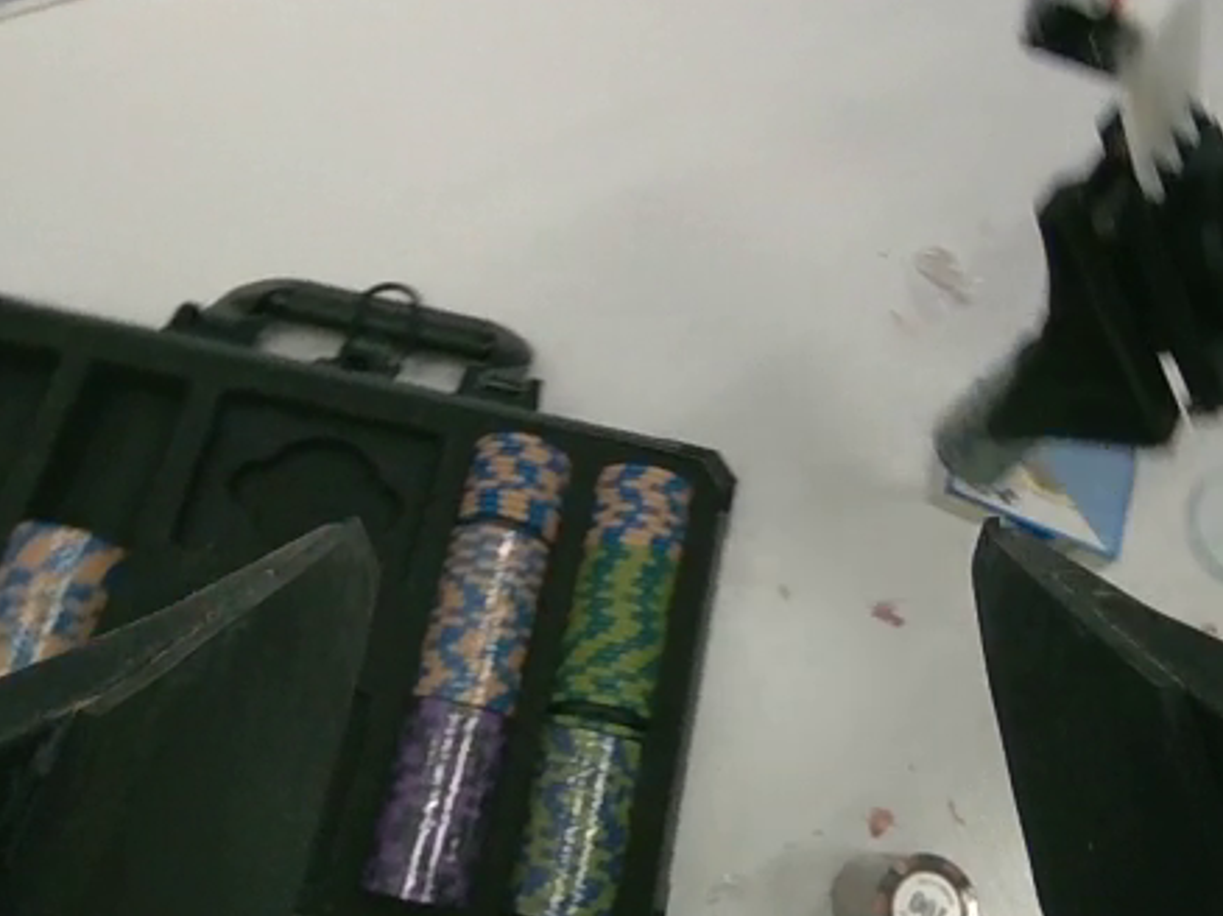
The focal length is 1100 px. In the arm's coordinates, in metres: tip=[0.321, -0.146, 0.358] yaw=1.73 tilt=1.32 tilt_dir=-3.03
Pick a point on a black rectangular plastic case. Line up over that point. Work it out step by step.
Black rectangular plastic case: at (241, 448)
Where the gripper would land: (572, 790)
Error right in the image ≈ -0.140 m
Error up in the image ≈ 0.133 m
Image right, in the arm's axes = (cos(yaw), sin(yaw)) = (cos(1.73), sin(1.73)) = (-0.159, 0.987)
Image up, in the arm's axes = (-sin(yaw), cos(yaw)) = (-0.987, -0.159)
Move = error right × image right + error up × image up = -0.140 × (-0.159, 0.987) + 0.133 × (-0.987, -0.159) = (-0.109, -0.159) m
Goal = tip + move = (0.321, -0.146) + (-0.109, -0.159) = (0.212, -0.305) m
Distance to move = √((-0.109)² + (-0.159)²) = 0.193 m
Lined up already (within 0.02 m)? 0.193 ≥ 0.02, so no
